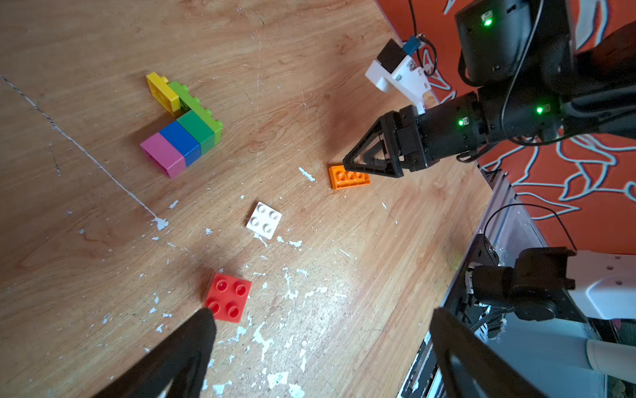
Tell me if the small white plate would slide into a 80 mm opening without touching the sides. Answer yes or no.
yes
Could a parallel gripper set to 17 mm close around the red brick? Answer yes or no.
no
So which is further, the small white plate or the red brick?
small white plate
